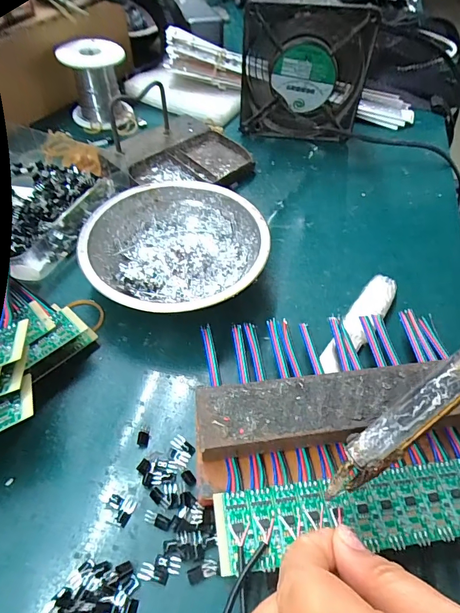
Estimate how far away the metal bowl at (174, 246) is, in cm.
28.4
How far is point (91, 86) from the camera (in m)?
0.399
